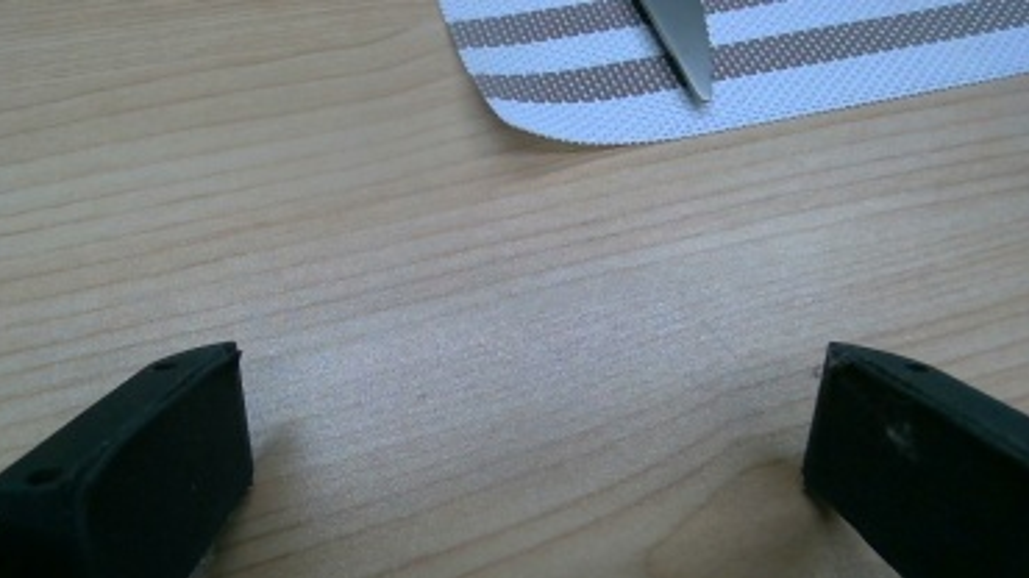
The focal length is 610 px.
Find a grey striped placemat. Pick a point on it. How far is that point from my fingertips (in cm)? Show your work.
Where the fingertips would meet: at (519, 374), depth: about 11.4 cm
Grey striped placemat: at (563, 59), depth: about 14.1 cm
Ahead = object depth - fingertip depth = 14.1 - 11.4 = 2.7 cm
Right of the fingertips: about 1.3 cm
Down from the fingertips: about -7.2 cm
Distance = sqrt(ahead^2 + right^2 + down^2) = sqrt(2.7^2 + 1.3^2 + (-7.2)^2) = 7.8 cm
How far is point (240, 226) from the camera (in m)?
0.12
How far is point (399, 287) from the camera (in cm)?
11.5
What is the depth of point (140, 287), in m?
0.12
